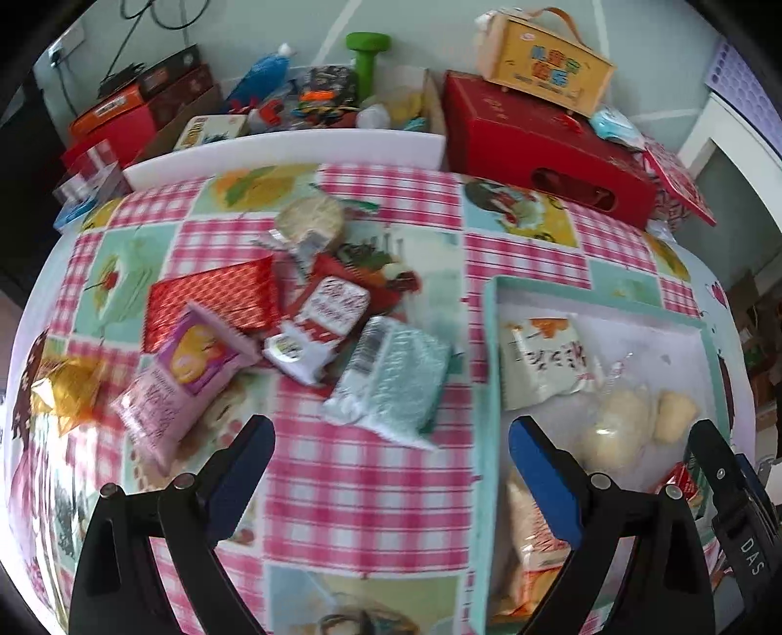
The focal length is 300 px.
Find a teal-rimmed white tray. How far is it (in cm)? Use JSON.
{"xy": [647, 335], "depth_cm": 20.7}
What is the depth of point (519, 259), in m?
0.227
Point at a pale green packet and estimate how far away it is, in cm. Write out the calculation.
Position in the image: (391, 381)
Endpoints: (377, 433), (412, 327)
Span in the image = sqrt((412 - 377)**2 + (433 - 327)**2) = 112 px
Physical span ~ 6.3 cm
Distance = focal length * physical span / span in the image = 300 * 6.3 / 112 = 16.9 cm
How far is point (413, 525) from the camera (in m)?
0.150
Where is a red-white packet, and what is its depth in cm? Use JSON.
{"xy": [318, 328], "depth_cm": 17.0}
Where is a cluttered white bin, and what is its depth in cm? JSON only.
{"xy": [293, 142], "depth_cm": 24.4}
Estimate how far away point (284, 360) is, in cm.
16.1
